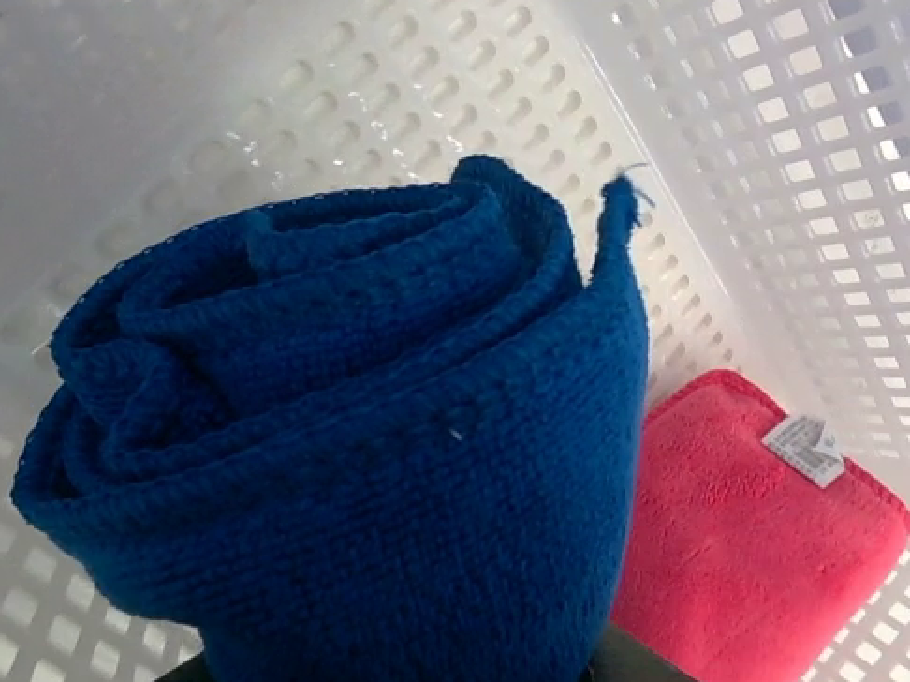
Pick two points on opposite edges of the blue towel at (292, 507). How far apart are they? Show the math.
Physical size ≈ 6.5 cm
Edge pixels: (15, 478), (623, 543)
Size in the image = √((623 − 15)² + (543 − 478)²) = 611 px
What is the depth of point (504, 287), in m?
0.075
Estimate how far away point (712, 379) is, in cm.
26.0
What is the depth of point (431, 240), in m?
0.071
